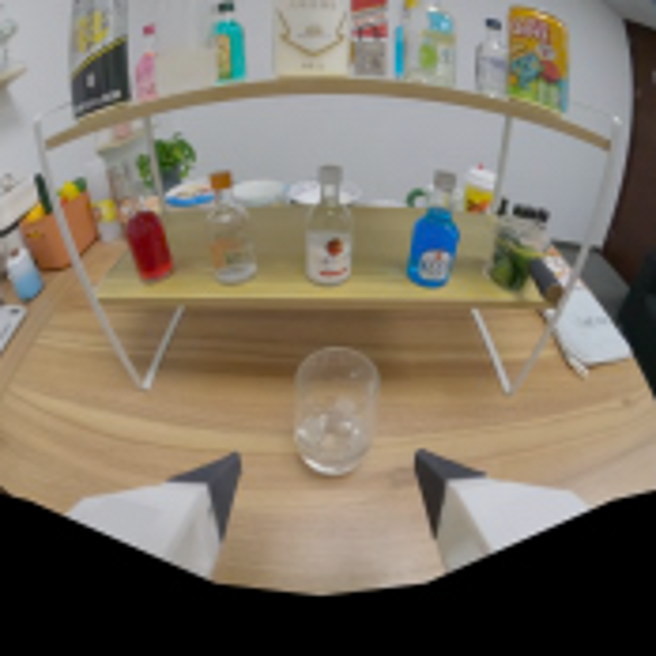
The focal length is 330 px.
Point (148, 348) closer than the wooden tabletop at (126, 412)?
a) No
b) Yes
a
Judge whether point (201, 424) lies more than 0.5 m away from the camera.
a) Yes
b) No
b
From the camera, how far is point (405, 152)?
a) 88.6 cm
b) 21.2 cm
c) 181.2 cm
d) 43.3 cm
c
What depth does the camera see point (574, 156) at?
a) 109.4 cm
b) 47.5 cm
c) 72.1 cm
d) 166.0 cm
d
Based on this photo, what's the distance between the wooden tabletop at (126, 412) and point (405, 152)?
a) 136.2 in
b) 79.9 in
b
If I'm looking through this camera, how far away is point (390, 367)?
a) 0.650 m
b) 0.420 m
b
